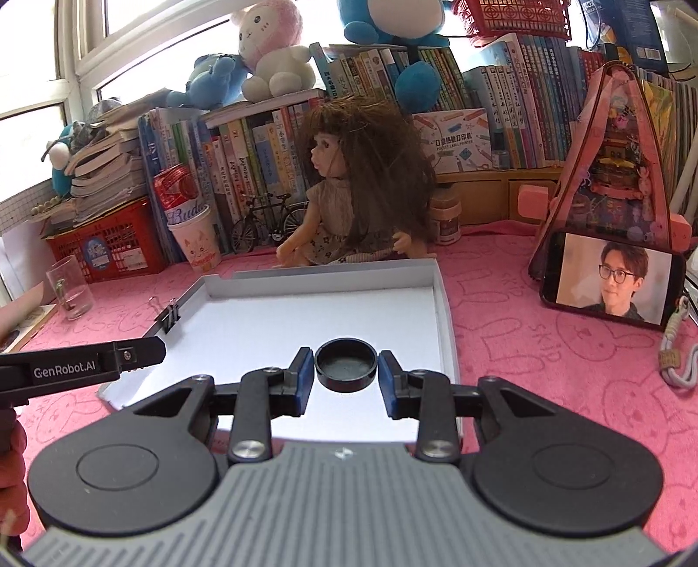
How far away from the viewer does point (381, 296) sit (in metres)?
0.357

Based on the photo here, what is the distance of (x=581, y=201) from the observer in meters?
0.263

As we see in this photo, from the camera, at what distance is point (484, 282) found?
13.81 inches

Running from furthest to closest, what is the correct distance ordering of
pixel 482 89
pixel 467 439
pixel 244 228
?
pixel 244 228 > pixel 482 89 > pixel 467 439

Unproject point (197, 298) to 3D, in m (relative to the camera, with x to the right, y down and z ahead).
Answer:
(-0.194, 0.027, 0.396)

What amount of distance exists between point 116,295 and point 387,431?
21.84 inches

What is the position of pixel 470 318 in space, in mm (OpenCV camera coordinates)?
(122, 39, 301)

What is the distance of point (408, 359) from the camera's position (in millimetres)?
266

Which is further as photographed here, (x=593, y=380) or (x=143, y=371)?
(x=143, y=371)

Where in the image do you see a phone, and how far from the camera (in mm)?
(611, 279), 242 mm

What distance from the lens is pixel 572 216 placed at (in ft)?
0.889

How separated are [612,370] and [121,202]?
0.731 m

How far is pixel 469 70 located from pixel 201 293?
20.99 inches

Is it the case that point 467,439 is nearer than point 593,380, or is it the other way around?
point 467,439

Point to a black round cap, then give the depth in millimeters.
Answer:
[346, 364], 151 millimeters

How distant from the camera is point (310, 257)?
0.446 m

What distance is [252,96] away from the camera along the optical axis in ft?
1.594

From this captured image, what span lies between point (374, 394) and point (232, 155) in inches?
18.35

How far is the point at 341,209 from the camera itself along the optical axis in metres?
0.430
